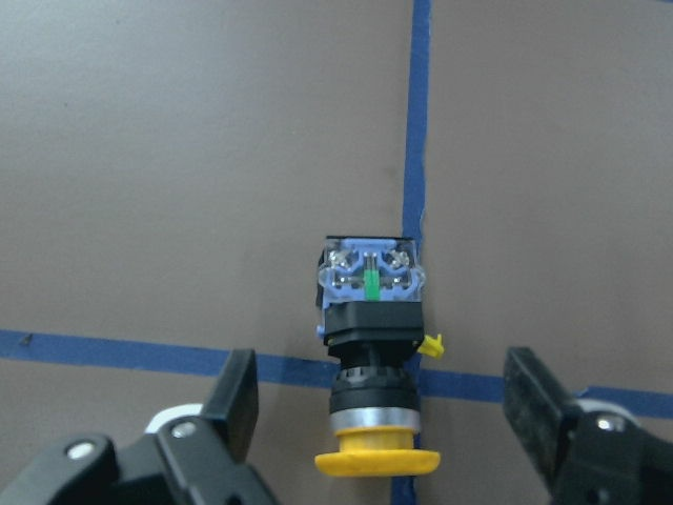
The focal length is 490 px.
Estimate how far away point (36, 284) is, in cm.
18.6
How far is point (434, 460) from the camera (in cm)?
14.9
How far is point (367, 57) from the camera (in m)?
0.248
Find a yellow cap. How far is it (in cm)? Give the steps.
Position in the image: (376, 451)
Edges: (377, 426), (377, 476)
Apparent size = 476 - 426 = 50 px
True size ≈ 1.4 cm
Distance from the camera = focal length * true size / apparent size = 490 * 1.4 / 50 = 13.7 cm
